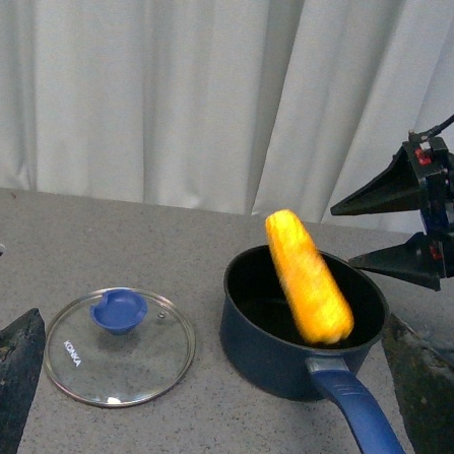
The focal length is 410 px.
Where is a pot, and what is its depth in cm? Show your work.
Pixel: (265, 347)
Endpoints: (303, 400), (385, 301)
Apparent span = sqrt((385 - 303)**2 + (400 - 301)**2) = 129 px
Actual span ~ 12.8 cm
Depth = focal length * actual span / apparent span = 410 * 12.8 / 129 = 40.7 cm
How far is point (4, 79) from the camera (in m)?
0.650
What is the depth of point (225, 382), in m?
0.423
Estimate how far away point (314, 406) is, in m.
0.404
